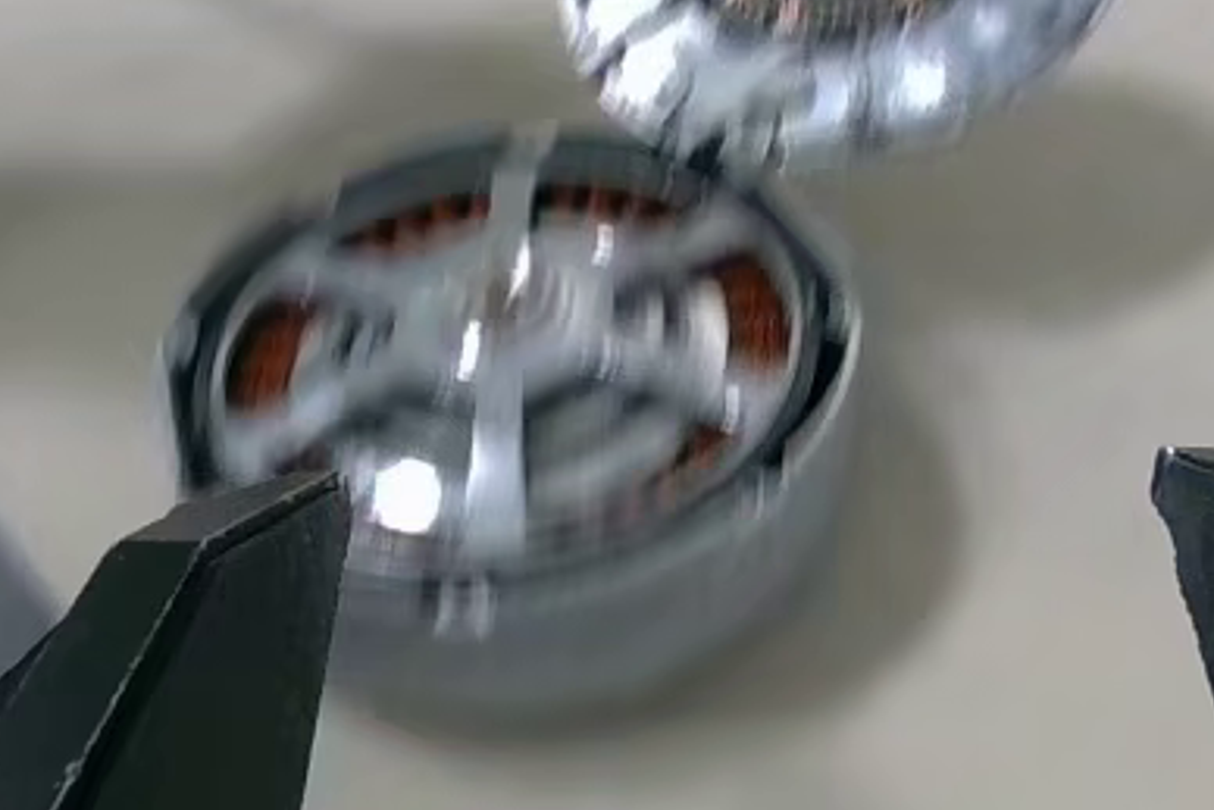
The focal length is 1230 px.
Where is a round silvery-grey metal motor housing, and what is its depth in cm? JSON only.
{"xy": [567, 354], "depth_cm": 15.9}
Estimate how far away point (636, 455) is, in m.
0.15
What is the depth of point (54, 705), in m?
0.06
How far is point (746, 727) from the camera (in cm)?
14.7
